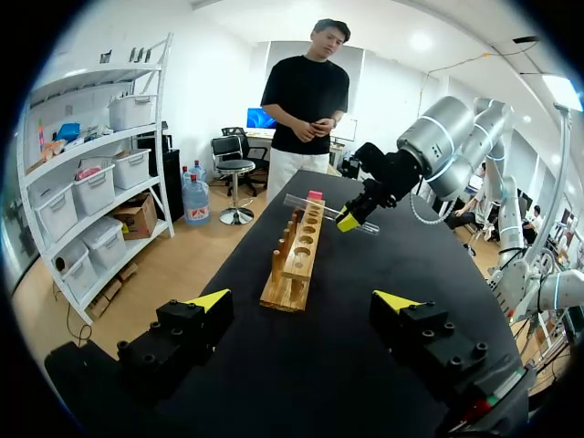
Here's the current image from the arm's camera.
- The rack at pixel (296,259): less than 500 millimetres from camera?
- Yes.
- Pixel (357,337): less than 170 millimetres from camera?
- No.
- Pixel (185,130): less than 1000 millimetres from camera?
- No.
